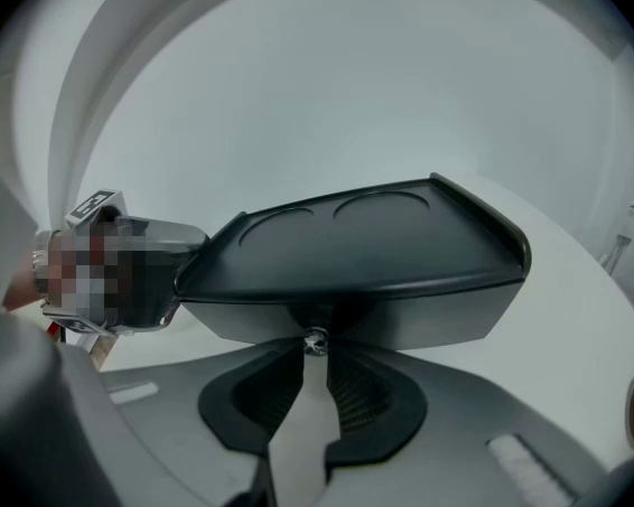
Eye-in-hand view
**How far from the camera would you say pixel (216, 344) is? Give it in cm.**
16

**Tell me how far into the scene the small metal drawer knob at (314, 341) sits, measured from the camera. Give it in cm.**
10

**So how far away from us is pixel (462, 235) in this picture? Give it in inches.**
4

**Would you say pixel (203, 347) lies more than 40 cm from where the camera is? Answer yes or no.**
no

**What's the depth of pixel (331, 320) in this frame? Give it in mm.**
104

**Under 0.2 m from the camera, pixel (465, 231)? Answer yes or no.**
yes

